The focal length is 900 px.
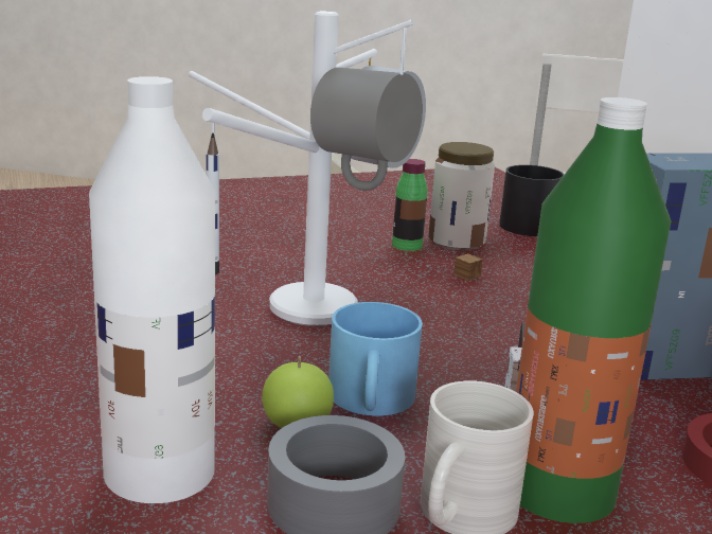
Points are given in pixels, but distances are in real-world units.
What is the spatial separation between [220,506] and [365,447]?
0.12 m

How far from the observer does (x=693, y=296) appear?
0.89 metres

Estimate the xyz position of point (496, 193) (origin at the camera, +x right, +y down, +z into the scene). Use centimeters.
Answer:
(23.3, -12.3, 151.6)

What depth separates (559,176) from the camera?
4.381 feet

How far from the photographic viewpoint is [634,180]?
61.2 cm

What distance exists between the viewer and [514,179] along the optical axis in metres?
1.30

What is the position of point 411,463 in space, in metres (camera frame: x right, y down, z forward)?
(0.046, 0.163, 0.751)

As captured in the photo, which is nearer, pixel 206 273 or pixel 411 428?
pixel 206 273

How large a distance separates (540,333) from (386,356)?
0.18 metres

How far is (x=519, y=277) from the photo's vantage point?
45.80 inches

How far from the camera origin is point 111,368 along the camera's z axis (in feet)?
2.11

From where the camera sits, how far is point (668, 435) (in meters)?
0.82

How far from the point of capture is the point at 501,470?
0.65 meters

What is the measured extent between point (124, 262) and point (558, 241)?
0.30 m

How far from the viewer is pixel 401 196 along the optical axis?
121.0 cm

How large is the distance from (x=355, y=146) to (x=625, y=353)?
1.195 ft

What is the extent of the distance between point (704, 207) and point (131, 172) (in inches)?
21.28

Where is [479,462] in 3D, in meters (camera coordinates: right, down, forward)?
(0.087, 0.138, 0.642)

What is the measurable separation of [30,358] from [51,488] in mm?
226
